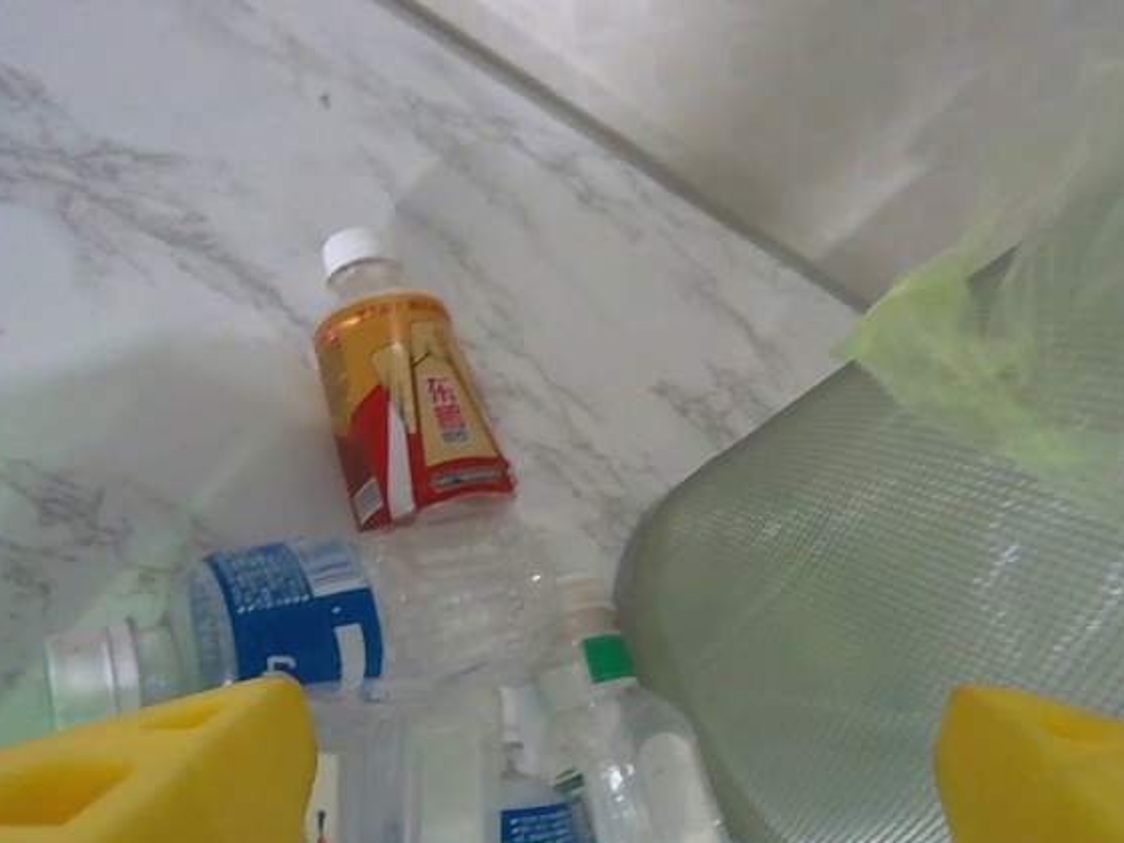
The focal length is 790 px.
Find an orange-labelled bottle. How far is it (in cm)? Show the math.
Position in the image: (404, 412)
Edges: (325, 391), (462, 353)
Size in pixels = √((462 - 325)² + (391 - 353)²) = 142 px
Actual size ≈ 5.6 cm
Distance from the camera = focal length · actual size / size in pixels = 790 · 5.6 / 142 = 31.2 cm
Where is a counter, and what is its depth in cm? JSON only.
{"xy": [159, 181], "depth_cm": 33.4}
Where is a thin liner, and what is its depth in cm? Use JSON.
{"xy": [982, 342], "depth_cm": 22.3}
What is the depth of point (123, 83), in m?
0.341
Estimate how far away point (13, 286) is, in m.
0.287
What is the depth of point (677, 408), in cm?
46.6
